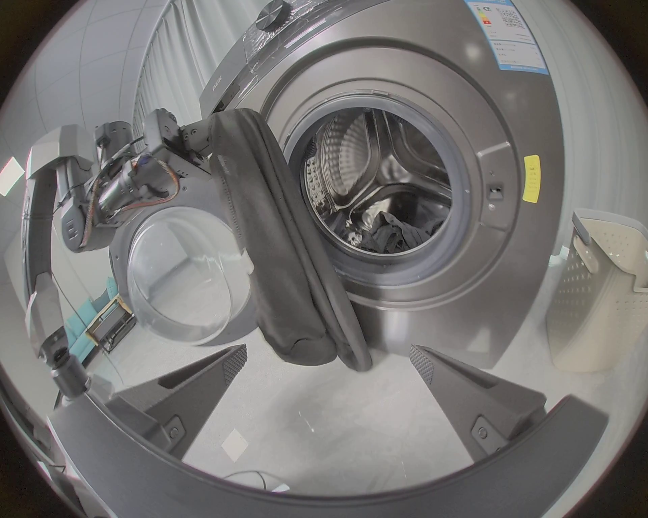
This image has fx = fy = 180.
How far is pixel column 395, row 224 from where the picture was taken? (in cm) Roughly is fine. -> 42 centimeters or so.
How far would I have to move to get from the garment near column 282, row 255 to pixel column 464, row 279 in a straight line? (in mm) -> The distance is about 278 millimeters.
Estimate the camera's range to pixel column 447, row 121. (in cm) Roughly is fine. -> The camera is 14 centimeters from pixel column 447, row 121.
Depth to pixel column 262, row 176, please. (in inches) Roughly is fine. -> I'd estimate 6 inches.
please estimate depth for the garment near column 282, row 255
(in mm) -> Estimated at 204 millimeters.
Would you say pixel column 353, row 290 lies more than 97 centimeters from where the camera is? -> No.
